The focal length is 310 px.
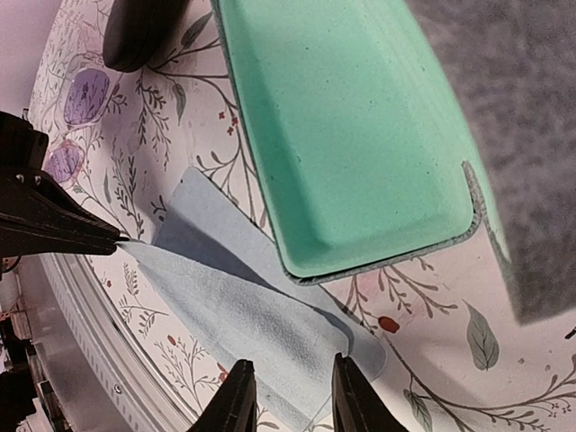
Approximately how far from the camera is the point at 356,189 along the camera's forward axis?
0.346 feet

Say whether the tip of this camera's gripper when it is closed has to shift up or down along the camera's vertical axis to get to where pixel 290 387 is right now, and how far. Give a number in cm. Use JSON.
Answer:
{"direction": "down", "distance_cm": 2.7}

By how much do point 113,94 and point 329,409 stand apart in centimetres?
25.6

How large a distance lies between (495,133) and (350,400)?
9.1 cm

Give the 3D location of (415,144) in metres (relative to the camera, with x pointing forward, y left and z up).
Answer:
(0.094, -0.042, 0.023)

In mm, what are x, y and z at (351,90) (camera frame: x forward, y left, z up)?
(105, -23, 45)

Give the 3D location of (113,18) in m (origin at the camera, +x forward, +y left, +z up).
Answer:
(0.145, 0.111, 0.124)

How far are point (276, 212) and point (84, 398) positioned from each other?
17.12 inches

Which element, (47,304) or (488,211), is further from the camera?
(47,304)

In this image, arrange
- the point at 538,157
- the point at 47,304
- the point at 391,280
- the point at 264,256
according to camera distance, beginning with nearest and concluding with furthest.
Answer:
the point at 538,157
the point at 391,280
the point at 264,256
the point at 47,304

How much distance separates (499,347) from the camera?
82 mm

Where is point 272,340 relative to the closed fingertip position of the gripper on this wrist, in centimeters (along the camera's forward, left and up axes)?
(3.5, 0.9, -0.4)

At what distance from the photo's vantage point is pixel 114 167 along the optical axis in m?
0.201

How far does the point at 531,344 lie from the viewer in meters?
0.075

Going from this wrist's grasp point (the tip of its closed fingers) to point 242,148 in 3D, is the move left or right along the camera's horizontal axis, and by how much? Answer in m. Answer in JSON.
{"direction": "left", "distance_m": 0.022}

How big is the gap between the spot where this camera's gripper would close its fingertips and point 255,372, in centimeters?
5.3

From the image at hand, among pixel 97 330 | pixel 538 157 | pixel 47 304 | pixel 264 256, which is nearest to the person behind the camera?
pixel 538 157

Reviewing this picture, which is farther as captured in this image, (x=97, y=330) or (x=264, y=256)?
(x=97, y=330)

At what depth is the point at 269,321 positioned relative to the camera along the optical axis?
12.8 cm

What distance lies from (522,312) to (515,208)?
3.5cm

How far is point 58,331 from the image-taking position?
1.093 ft

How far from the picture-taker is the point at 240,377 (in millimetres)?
79

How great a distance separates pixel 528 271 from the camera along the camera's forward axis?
7.7cm

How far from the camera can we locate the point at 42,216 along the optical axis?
0.112 m

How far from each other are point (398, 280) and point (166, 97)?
0.159m

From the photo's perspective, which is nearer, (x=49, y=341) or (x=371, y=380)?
(x=371, y=380)

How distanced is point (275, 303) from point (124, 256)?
13.3cm
